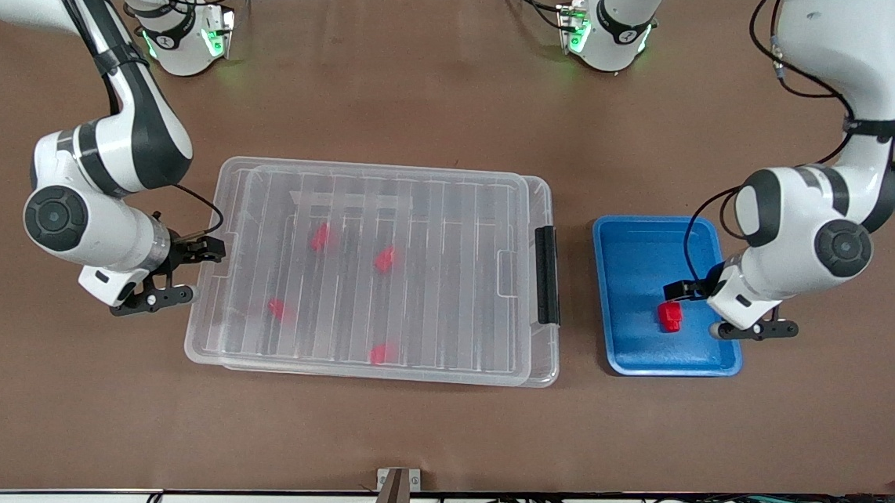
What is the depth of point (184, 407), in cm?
102.2
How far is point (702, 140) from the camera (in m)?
1.21
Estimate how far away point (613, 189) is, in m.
1.17
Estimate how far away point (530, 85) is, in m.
1.28
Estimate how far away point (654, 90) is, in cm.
126.2
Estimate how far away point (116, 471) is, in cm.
98.3
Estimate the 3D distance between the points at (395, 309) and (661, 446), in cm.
58.2
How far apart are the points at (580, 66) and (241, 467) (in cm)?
118.8
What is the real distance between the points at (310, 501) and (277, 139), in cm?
78.4
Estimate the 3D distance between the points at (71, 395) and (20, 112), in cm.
71.8
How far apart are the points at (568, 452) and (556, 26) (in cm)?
100.8
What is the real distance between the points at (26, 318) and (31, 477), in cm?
31.8
